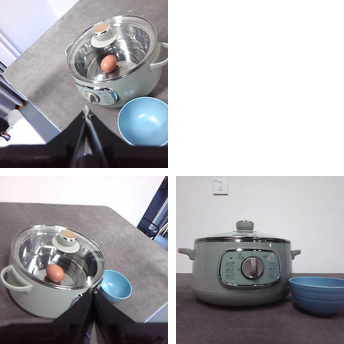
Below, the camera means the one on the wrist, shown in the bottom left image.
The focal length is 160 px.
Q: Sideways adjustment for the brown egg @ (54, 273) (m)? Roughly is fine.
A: Should be 0.10 meters left.
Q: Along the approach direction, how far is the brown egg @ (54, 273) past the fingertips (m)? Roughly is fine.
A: Close to 0.28 meters.
